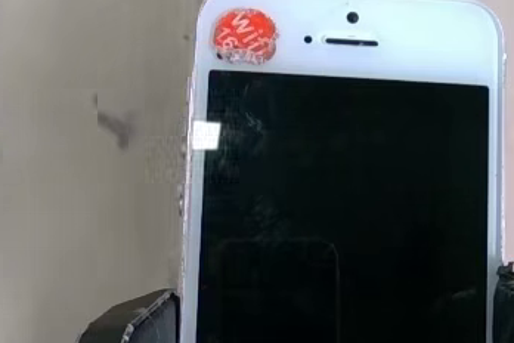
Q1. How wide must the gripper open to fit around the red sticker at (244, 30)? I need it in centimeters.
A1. about 1.1 cm

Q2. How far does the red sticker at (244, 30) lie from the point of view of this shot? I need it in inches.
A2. about 4.0 in

